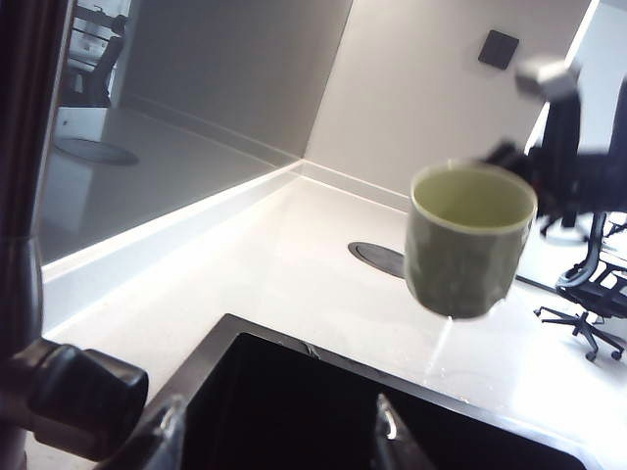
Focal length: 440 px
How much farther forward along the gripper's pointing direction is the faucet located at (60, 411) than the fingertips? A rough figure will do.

6 centimetres

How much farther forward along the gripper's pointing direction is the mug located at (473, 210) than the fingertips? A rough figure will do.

27 centimetres

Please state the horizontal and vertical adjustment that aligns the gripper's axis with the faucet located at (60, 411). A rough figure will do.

10 centimetres to the left and 8 centimetres down

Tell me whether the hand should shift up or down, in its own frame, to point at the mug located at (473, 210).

down

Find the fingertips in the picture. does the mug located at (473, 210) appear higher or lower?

higher

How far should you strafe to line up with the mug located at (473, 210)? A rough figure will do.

13 centimetres to the right

